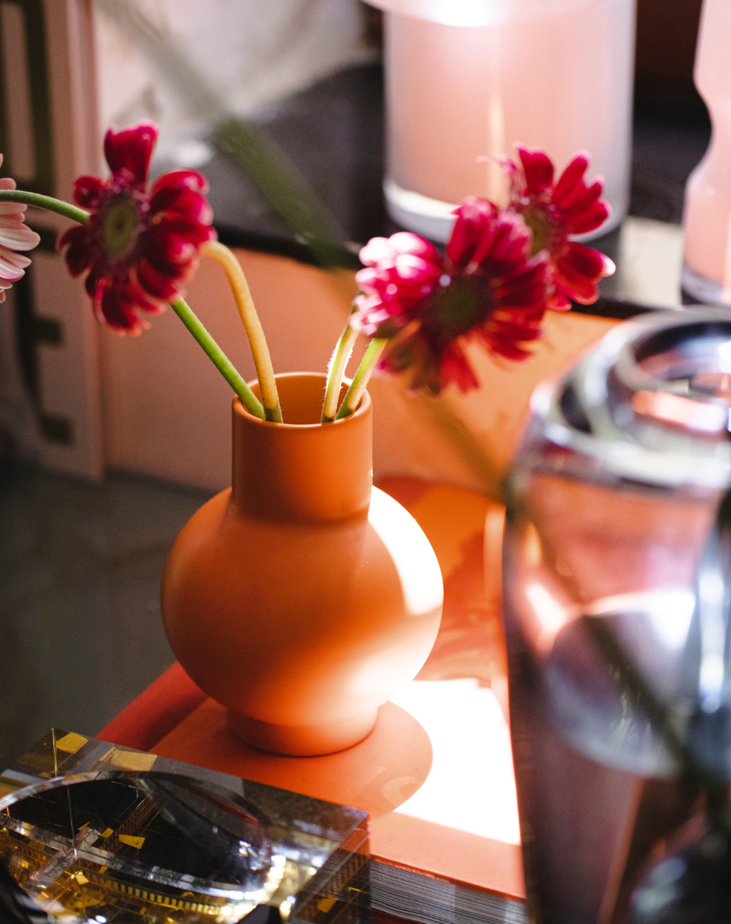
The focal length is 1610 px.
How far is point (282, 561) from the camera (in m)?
0.707
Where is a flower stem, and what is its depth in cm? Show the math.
Pixel: (250, 327)
Endpoints: (215, 240), (280, 421)
Apparent size = √((280 - 215)² + (421 - 240)²) = 192 px
Actual size ≈ 7.8 cm
Depth = focal length · actual size / apparent size = 1610 · 7.8 / 192 = 65.4 cm
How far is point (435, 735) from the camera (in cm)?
80.2
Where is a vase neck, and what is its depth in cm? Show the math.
Pixel: (302, 457)
Endpoints: (234, 467), (372, 450)
Apparent size = √((372 - 234)² + (467 - 450)²) = 139 px
Actual size ≈ 6.2 cm
Depth = focal length · actual size / apparent size = 1610 · 6.2 / 139 = 71.8 cm
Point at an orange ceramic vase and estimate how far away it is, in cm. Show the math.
Pixel: (303, 583)
Endpoints: (300, 752), (303, 373)
Apparent size = √((303 - 300)² + (752 - 373)²) = 379 px
Actual size ≈ 16.9 cm
Depth = focal length · actual size / apparent size = 1610 · 16.9 / 379 = 71.8 cm
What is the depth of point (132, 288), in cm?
54.6
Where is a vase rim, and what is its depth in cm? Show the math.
Pixel: (299, 426)
Endpoints: (232, 402), (369, 406)
Apparent size = √((369 - 232)² + (406 - 402)²) = 137 px
Actual size ≈ 6.1 cm
Depth = focal length · actual size / apparent size = 1610 · 6.1 / 137 = 71.7 cm
